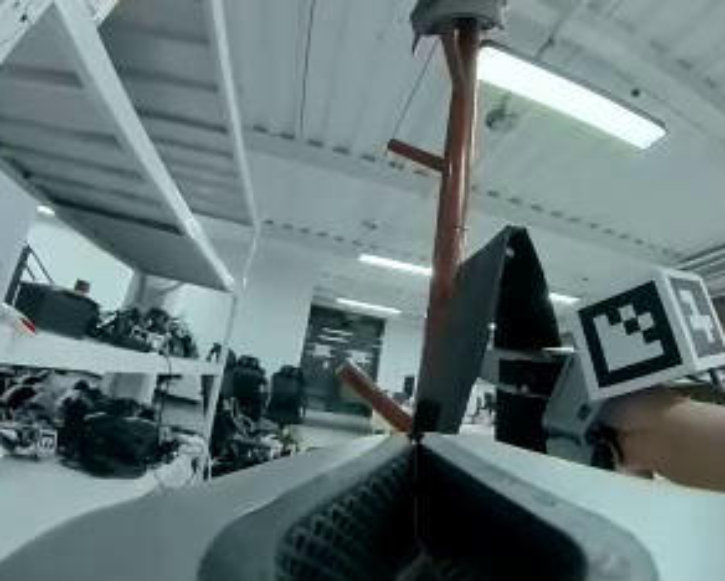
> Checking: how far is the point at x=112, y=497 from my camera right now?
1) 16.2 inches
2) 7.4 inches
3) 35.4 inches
3
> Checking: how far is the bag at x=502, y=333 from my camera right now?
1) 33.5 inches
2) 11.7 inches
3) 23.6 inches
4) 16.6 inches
2
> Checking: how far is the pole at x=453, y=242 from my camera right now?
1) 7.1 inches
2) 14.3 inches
2
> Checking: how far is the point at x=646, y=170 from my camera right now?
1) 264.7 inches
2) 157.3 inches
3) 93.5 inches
3
